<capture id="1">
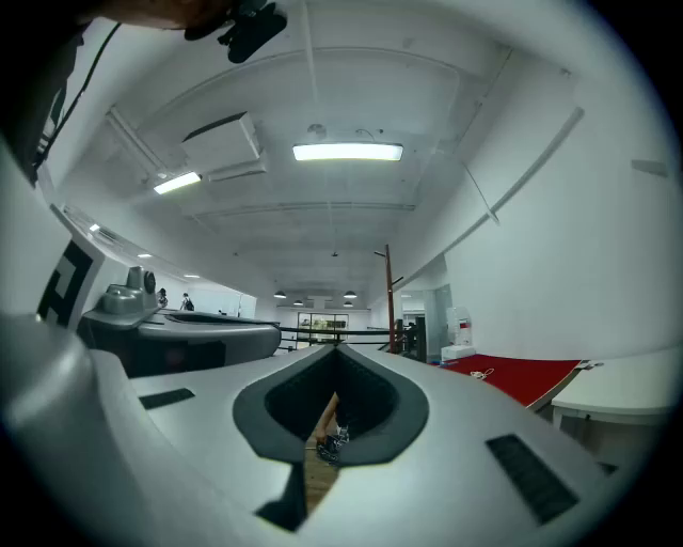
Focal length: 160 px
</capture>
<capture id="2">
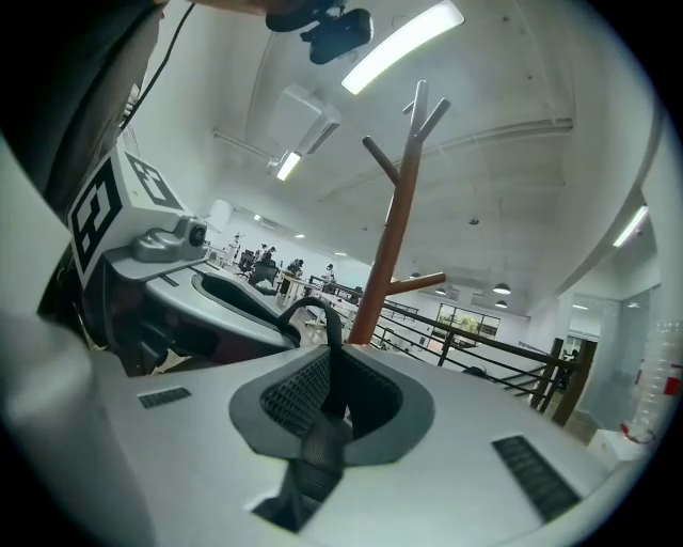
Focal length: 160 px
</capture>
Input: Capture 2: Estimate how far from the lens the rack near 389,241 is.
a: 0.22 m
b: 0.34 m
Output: a
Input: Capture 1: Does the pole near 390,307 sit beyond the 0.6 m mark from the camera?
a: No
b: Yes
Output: b
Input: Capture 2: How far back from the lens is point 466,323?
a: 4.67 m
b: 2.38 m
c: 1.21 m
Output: a
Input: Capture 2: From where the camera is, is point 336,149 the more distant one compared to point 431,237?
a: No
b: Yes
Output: a
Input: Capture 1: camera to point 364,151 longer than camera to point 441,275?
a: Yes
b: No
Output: b
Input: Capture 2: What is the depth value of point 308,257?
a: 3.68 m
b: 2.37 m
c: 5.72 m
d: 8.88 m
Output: c
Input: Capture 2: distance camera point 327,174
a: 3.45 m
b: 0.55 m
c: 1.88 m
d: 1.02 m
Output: a
